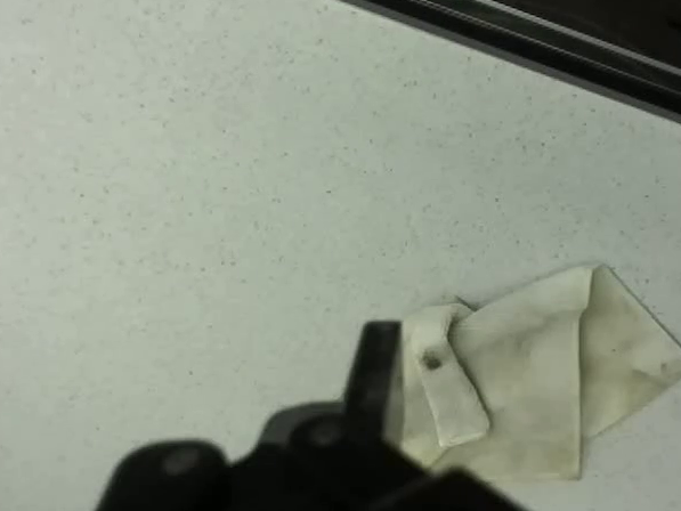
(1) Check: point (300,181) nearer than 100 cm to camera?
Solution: Yes
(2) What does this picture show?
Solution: A crumpled, off-white cloth with a dark spot lies on a pale speckled surface, with part of a black gripper in front and a dark, shiny edge in the top right corner.
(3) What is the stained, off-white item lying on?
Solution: A pale speckled surface
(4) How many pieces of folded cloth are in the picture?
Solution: There is one piece of folded cloth.
